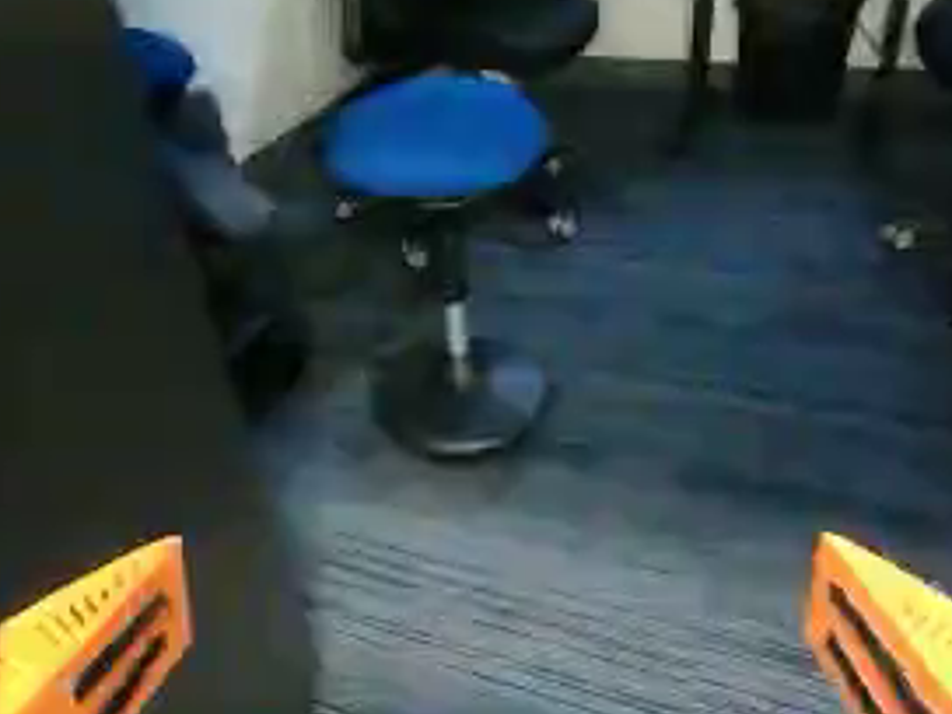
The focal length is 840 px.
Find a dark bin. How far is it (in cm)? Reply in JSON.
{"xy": [792, 5], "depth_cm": 245.6}
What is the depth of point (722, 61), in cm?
284.8
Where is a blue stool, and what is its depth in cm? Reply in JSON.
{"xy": [428, 145], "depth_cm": 117.8}
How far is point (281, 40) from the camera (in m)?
2.58
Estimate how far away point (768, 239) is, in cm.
201.2
